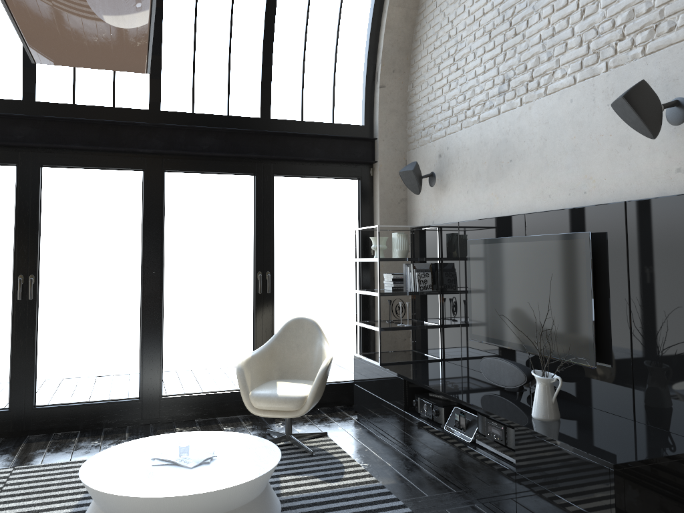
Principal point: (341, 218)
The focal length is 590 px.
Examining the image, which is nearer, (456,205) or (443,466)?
(443,466)

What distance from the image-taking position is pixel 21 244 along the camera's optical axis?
16.1ft

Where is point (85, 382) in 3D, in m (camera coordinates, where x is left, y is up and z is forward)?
(3.03, -1.95, 7.00)

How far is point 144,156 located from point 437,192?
2.66 metres

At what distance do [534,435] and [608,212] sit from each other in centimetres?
129

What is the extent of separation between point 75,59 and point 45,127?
4959 mm

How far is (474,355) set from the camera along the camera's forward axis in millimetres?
4598

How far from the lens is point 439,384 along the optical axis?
13.4 ft

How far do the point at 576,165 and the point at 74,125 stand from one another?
4037 mm

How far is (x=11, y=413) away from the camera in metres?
4.81

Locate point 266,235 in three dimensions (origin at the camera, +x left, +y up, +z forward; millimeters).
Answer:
(713, -165, 5612)

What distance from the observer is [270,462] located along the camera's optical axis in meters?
3.25

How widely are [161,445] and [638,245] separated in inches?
117

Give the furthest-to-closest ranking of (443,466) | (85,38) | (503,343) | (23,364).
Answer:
(23,364) → (503,343) → (443,466) → (85,38)

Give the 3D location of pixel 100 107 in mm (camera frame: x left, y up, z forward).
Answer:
(2118, 972, 5184)

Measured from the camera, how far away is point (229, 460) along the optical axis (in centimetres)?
329

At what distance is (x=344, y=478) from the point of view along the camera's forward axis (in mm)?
3810

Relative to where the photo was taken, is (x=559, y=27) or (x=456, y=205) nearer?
(x=559, y=27)

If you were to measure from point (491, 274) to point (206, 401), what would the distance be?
281 cm

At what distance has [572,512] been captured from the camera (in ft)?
8.85

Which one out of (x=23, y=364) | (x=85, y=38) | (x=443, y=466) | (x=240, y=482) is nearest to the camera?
(x=85, y=38)

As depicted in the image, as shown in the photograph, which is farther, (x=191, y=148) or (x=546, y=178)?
(x=191, y=148)

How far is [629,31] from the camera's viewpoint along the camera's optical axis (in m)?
3.32
